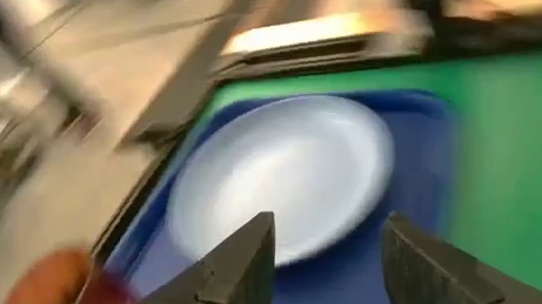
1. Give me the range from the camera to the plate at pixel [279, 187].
42.9cm.
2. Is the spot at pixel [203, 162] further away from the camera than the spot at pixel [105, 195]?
Nope.
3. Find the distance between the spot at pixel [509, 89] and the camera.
39.0cm.
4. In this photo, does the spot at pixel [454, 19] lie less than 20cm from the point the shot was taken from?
Nope.
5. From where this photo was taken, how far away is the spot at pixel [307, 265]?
35.3cm.
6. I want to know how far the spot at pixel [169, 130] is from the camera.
58.8cm.
